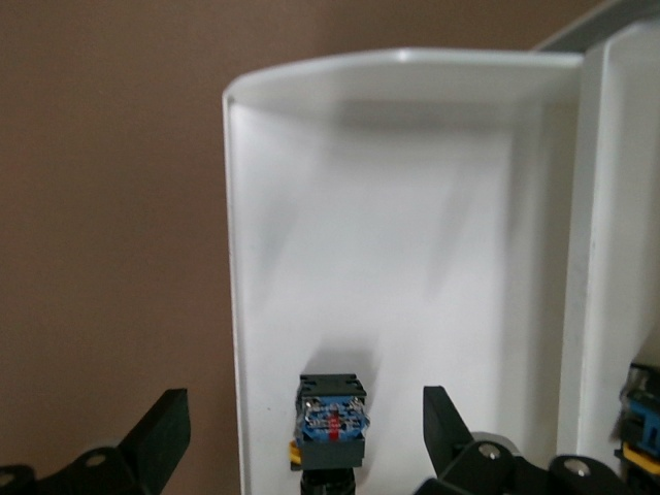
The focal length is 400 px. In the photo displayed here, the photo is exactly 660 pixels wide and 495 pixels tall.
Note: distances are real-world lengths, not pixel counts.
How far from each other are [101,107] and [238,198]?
0.678ft

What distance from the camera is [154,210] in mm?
343

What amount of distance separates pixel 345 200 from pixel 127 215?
22.0cm

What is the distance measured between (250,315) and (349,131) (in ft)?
0.370

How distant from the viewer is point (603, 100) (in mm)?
156

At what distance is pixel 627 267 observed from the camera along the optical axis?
16.8cm

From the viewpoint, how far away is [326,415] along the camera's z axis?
0.205 m

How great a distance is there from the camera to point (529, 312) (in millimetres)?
241

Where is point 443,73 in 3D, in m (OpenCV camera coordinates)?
(0.049, -0.078, 0.175)

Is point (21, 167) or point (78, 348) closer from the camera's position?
point (21, 167)

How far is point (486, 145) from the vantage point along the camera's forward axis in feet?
0.736

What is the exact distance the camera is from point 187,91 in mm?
336

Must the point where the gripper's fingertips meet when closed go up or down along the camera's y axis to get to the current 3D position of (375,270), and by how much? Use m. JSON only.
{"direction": "up", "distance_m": 0.047}

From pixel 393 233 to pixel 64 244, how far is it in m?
0.284

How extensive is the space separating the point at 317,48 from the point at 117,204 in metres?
0.219

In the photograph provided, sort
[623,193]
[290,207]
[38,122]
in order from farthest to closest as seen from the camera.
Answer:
[38,122], [290,207], [623,193]

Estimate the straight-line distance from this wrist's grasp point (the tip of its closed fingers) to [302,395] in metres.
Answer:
0.046

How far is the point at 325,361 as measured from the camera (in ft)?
0.760

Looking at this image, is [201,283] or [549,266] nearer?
[549,266]

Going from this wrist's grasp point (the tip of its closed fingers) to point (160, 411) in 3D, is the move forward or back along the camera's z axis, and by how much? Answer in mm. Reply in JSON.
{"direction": "back", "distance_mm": 35}

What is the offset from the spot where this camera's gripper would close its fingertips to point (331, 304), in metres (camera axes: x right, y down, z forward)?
(0.010, -0.028, 0.063)

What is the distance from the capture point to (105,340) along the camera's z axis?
35.0cm

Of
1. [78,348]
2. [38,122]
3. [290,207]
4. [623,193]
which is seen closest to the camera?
[623,193]

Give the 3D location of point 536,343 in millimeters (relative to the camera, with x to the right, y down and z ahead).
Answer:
(126, 58, 244)

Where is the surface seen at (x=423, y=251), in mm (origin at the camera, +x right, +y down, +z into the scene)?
(52, 1, 229)

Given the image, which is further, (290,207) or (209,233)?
(209,233)

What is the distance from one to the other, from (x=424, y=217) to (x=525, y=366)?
0.378 feet
